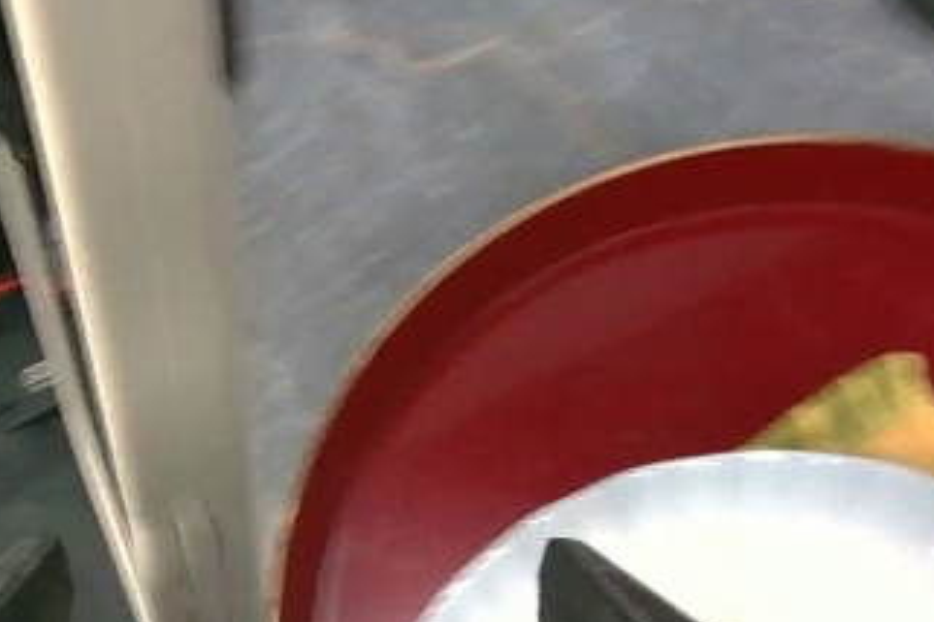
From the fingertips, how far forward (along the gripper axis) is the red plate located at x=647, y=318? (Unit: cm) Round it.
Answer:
about 19 cm
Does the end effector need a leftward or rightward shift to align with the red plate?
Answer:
right
